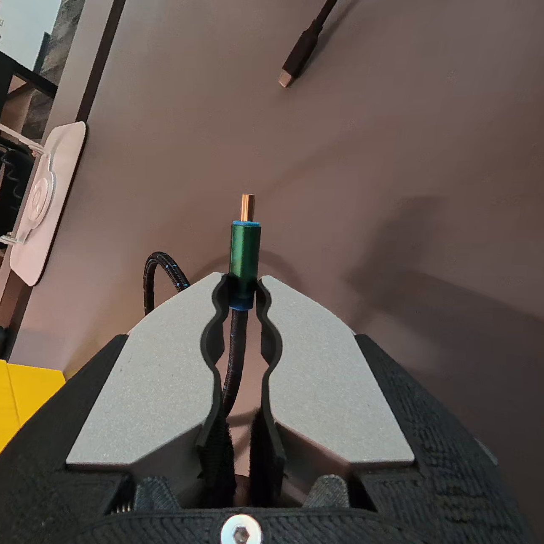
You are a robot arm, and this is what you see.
Input: Say the depth of the spot at column 299, row 198.
Output: About 20 cm
Input: Where along the depth axis is the spot at column 204, row 424, counting from the camera?
Output: About 7 cm
Input: Say the depth of the spot at column 528, row 109.
Output: About 14 cm
Input: Tell me the distance from the viewpoint to the spot at column 22, row 459.
Output: About 6 cm
